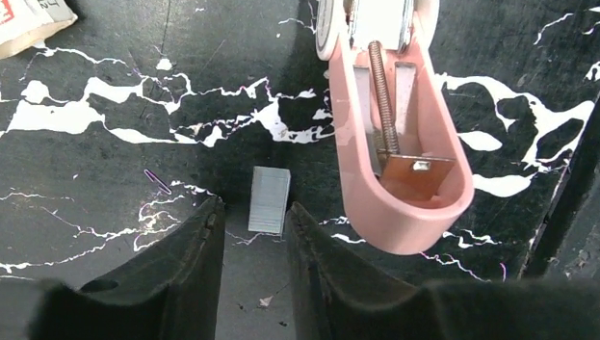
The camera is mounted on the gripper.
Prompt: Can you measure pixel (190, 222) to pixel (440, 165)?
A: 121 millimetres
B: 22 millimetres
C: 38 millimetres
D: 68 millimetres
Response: D

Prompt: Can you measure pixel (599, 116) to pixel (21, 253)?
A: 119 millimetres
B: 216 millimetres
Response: B

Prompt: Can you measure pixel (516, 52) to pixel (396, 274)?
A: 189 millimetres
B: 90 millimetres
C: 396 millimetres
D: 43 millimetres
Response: B

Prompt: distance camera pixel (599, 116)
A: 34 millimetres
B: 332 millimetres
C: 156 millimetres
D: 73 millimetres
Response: C

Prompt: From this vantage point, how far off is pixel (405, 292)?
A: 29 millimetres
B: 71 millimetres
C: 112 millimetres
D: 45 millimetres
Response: B

